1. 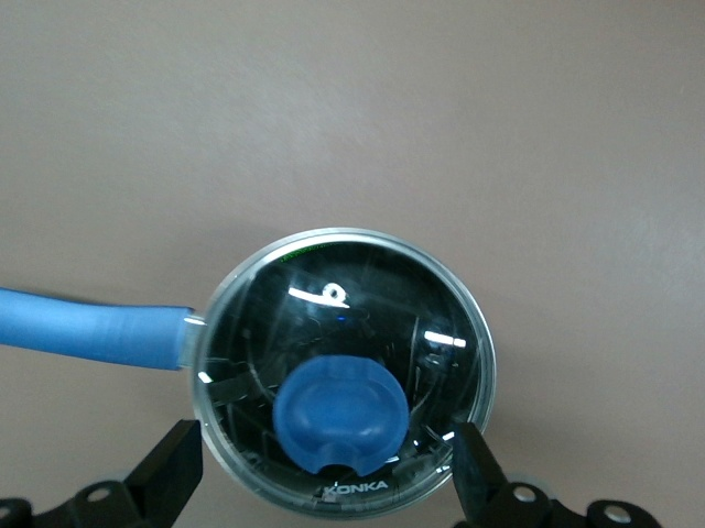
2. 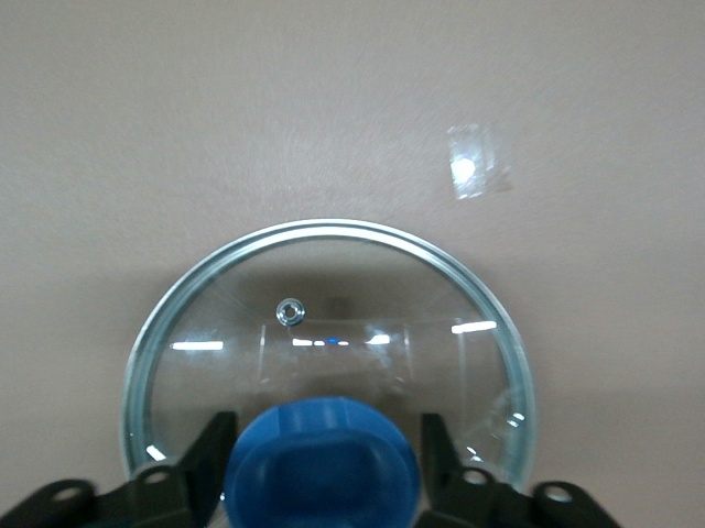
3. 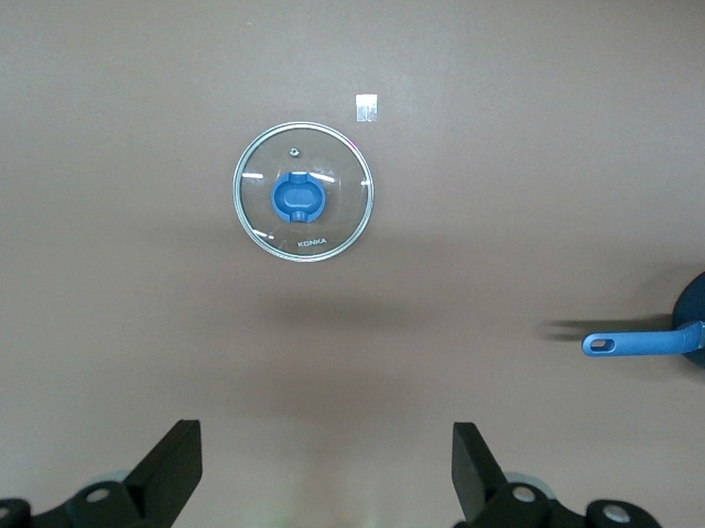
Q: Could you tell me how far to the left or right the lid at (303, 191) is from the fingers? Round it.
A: 5 cm to the left
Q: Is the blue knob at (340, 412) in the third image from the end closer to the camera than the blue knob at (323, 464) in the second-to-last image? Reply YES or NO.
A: NO
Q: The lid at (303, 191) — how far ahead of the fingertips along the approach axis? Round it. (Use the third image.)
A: about 32 cm
